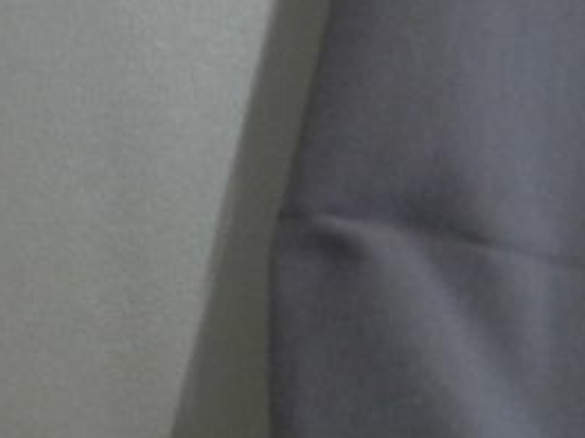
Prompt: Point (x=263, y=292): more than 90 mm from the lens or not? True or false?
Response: True

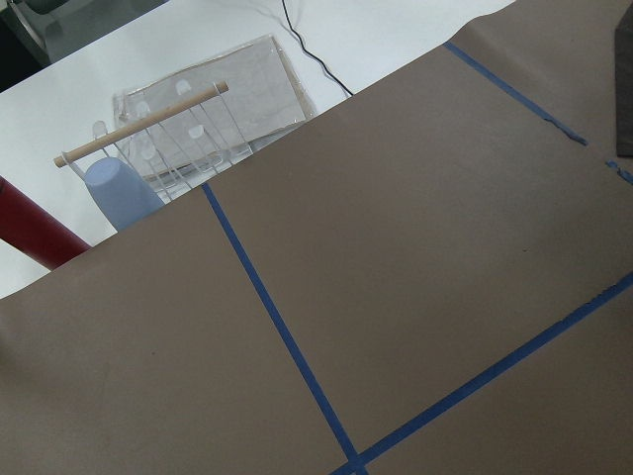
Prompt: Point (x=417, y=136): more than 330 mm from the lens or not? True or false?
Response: True

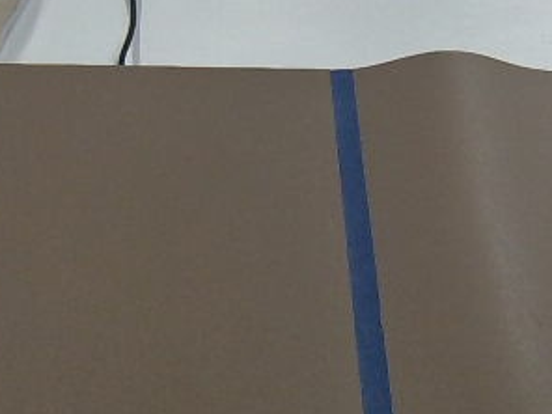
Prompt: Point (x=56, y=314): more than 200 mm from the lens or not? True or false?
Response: True

